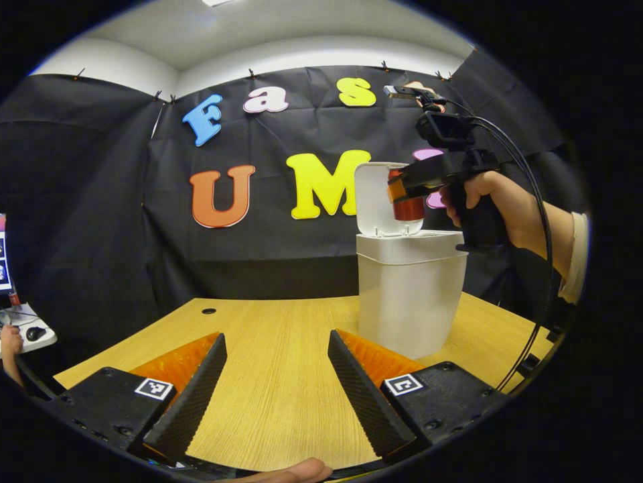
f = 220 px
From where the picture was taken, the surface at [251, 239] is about 77.9 cm away.
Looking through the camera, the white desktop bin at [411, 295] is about 31.5 cm away.
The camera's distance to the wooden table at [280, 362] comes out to 35.6 cm.
